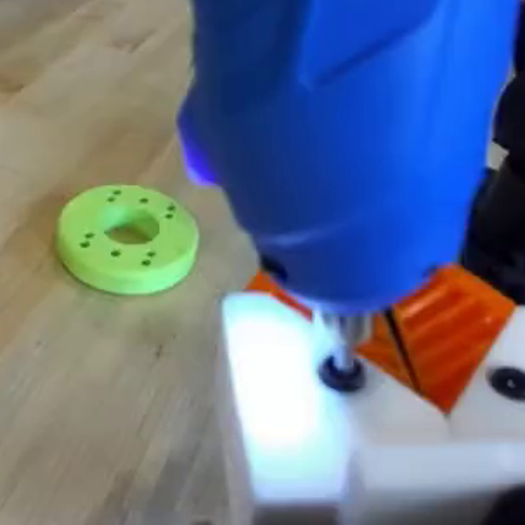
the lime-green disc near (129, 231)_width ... 3.3 inches
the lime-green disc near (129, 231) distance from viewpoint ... 15.9 inches
